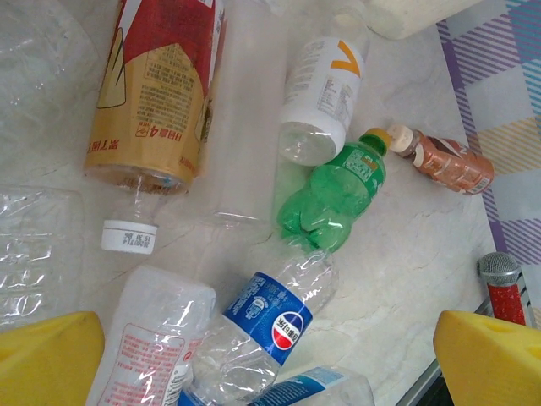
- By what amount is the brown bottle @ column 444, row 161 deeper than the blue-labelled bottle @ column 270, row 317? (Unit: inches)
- 7.2 inches
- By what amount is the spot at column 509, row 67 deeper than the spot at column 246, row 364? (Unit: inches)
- 13.0 inches
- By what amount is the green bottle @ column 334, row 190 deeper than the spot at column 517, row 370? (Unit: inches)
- 8.6 inches
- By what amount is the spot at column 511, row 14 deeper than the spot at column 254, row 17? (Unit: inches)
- 10.5 inches
